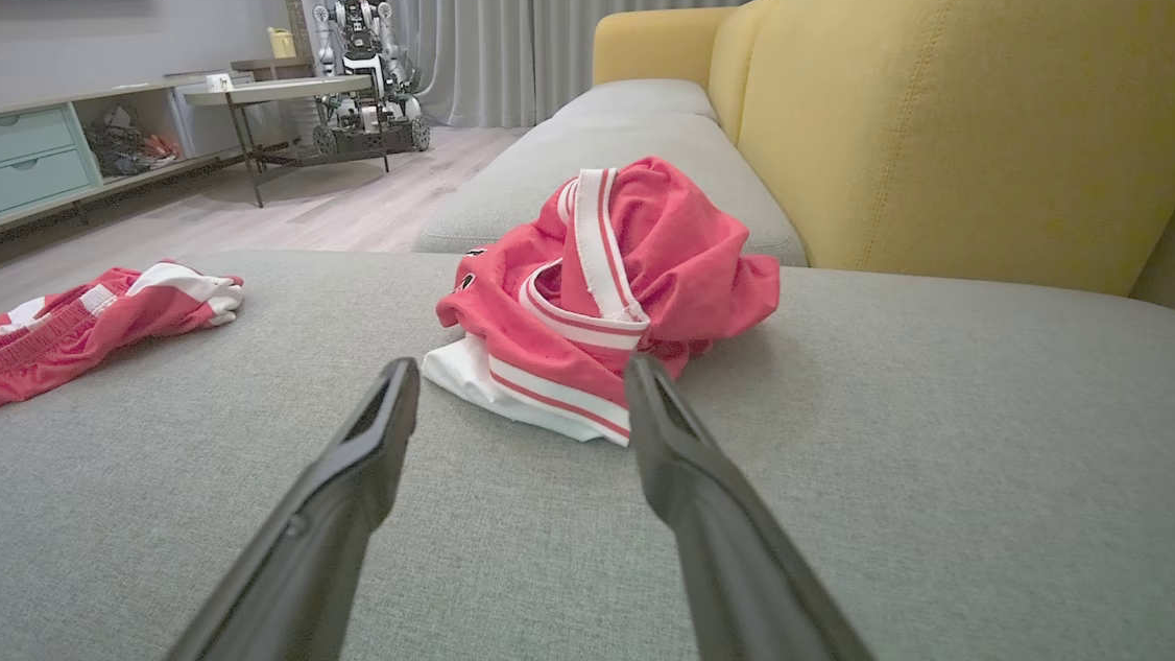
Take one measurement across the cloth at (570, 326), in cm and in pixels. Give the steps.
Physical span ≈ 17.7 cm
Edge pixels: (482, 406), (709, 202)
Apparent span = √((709 - 482)² + (406 - 202)²) = 305 px
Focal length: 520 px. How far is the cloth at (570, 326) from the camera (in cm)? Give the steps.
Depth = focal length × physical span / apparent span = 520 × 17.7 / 305 = 30.2 cm
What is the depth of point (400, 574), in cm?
22.9
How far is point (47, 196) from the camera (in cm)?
186.1
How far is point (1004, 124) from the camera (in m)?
0.478
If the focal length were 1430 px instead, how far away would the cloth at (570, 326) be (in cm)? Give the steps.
Depth = focal length × physical span / apparent span = 1430 × 17.7 / 305 = 83.0 cm
